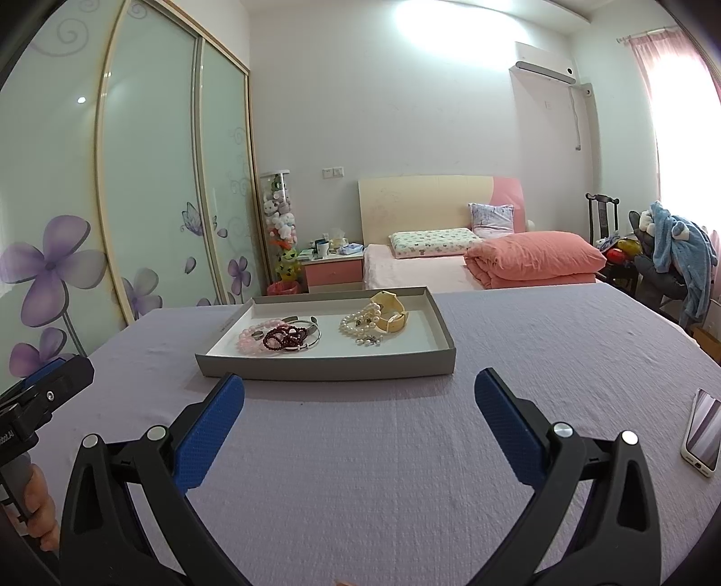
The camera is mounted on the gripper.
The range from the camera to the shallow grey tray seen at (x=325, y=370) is 0.30 meters.
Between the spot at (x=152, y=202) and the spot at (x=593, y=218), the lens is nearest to the spot at (x=152, y=202).
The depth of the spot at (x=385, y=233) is 2.29 meters.
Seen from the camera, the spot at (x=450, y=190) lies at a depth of 2.16 meters.
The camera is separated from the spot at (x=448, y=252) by 1.88 meters.
